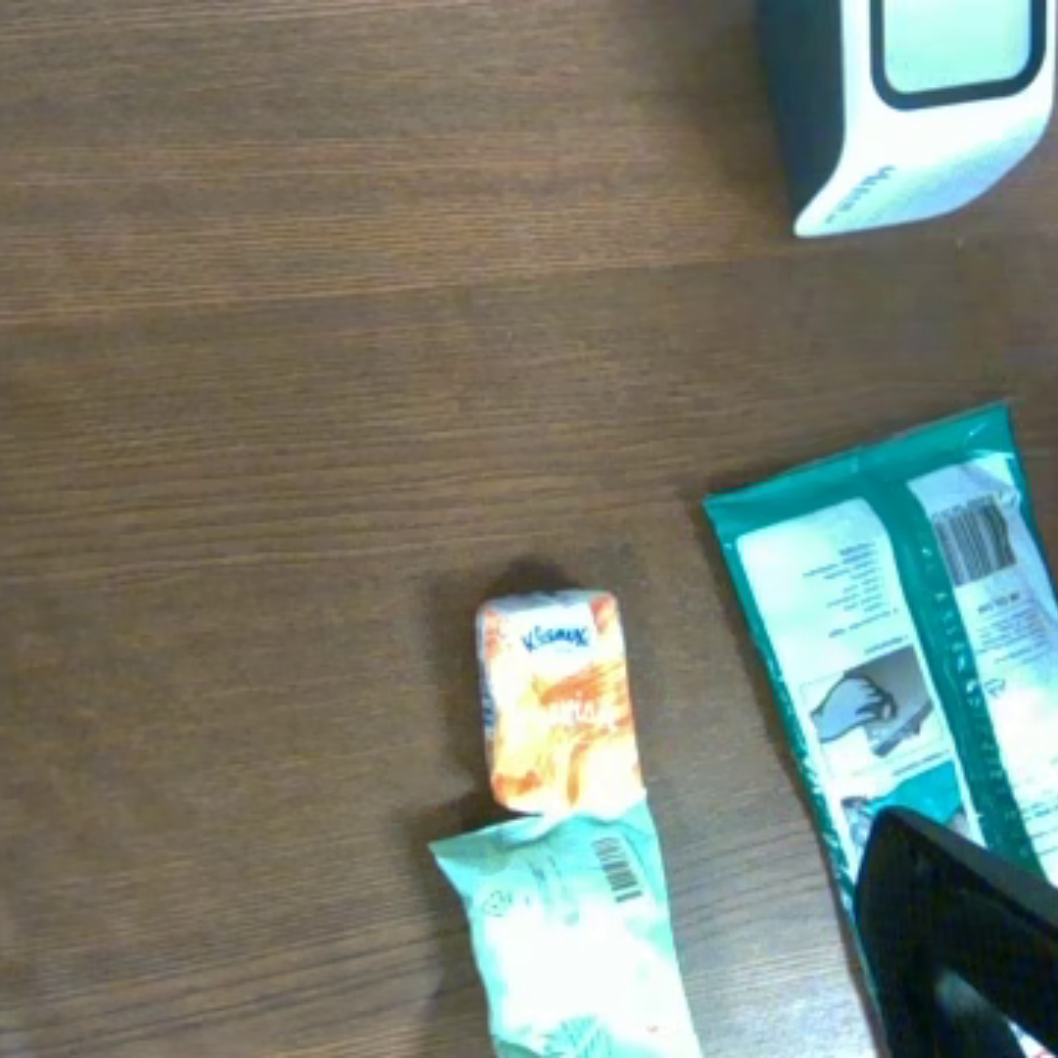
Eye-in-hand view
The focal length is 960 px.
**Question:** I need the width of the small orange tissue pack.
**Answer:** Around 5.3cm.

**Question:** Please, the length of the small orange tissue pack?
**Answer:** Around 7.9cm.

**Question:** the pale green packet at pixel x=556, y=880 or the barcode at pixel x=974, y=542 nearer to camera
**Answer:** The pale green packet.

**Question:** Please tell me the depth of the small orange tissue pack as seen from the camera.
**Answer:** Around 34.5cm.

